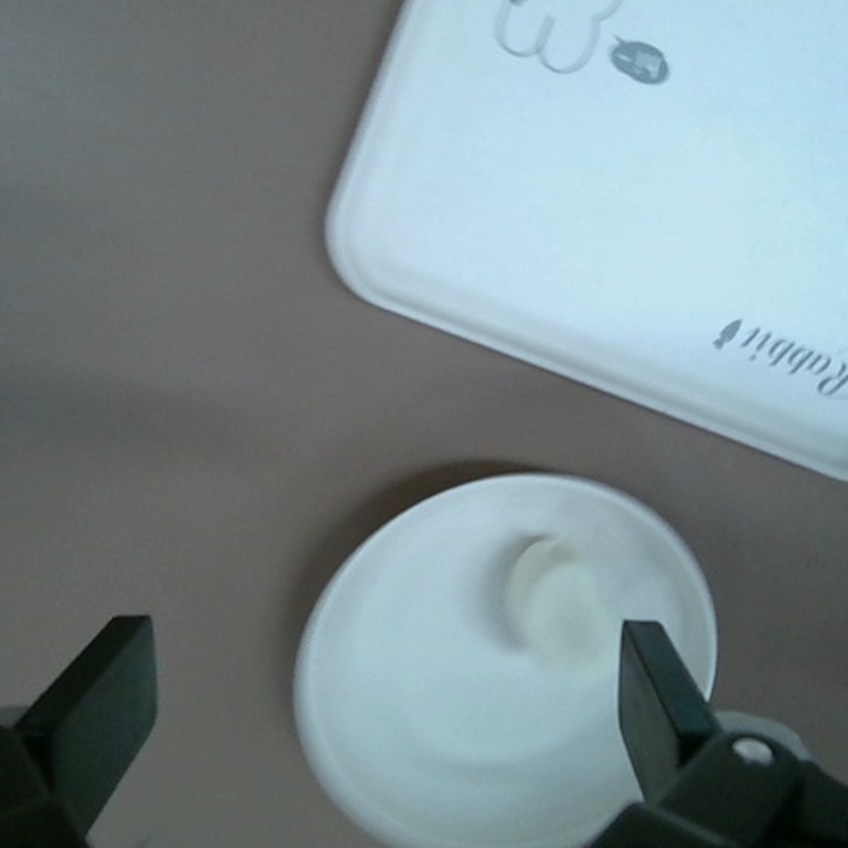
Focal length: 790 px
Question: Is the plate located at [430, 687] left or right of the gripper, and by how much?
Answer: Right by 7 mm.

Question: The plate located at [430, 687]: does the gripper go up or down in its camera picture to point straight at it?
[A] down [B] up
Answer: A

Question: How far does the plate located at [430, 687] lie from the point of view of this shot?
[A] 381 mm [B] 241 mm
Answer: A

